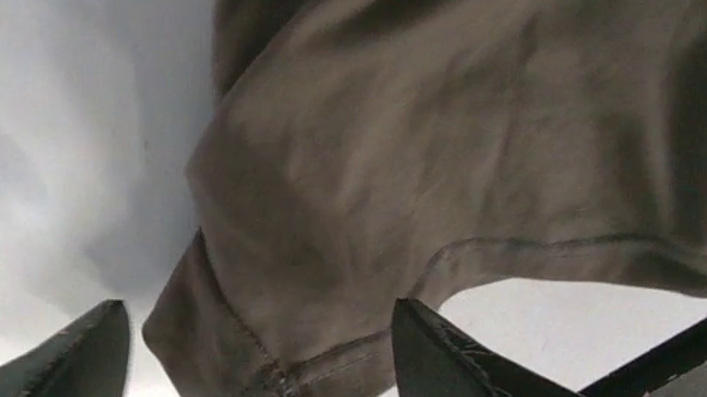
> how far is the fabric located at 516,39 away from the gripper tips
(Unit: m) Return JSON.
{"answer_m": 0.090}
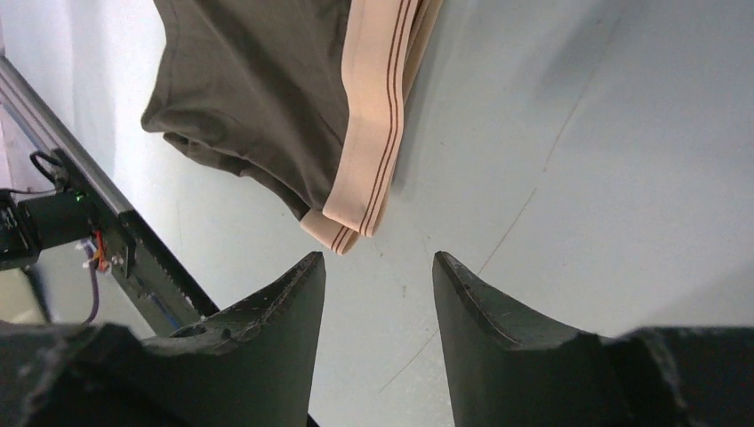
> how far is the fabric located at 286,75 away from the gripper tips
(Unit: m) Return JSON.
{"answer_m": 0.141}
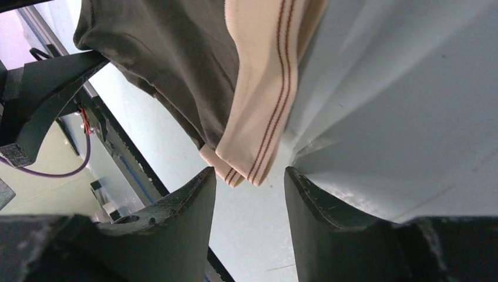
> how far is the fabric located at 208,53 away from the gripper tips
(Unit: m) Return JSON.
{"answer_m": 0.073}
